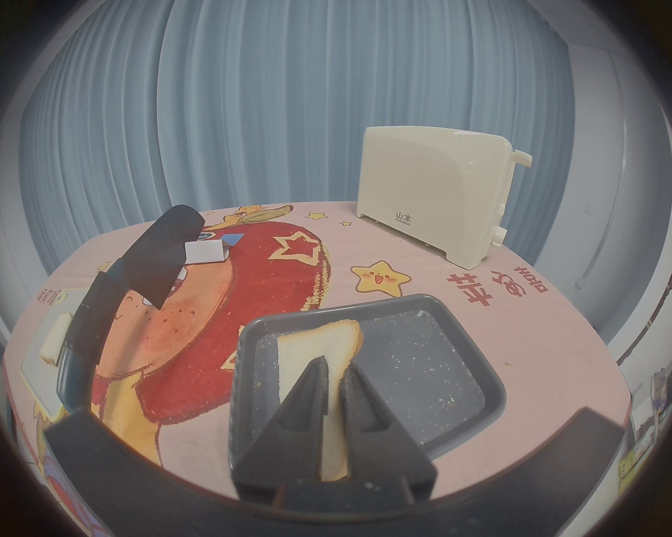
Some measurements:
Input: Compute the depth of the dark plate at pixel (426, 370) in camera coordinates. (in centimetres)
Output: 10.3 cm
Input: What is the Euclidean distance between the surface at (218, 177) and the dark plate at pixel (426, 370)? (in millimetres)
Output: 1037 mm
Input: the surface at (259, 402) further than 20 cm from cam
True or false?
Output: False
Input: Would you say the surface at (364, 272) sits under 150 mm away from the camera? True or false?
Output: False
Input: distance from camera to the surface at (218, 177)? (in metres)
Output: 0.740 m
